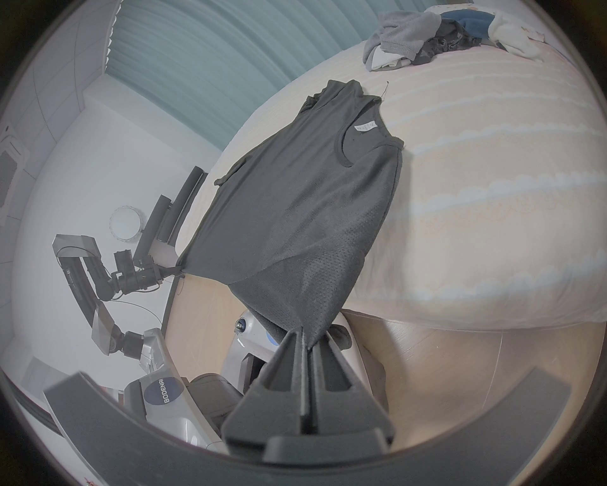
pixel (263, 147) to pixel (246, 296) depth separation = 9 inches
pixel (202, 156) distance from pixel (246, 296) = 109 inches
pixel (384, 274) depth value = 5 inches
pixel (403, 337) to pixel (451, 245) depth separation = 11 inches
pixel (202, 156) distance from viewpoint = 82 inches
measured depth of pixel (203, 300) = 54 inches
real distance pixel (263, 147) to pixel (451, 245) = 18 inches
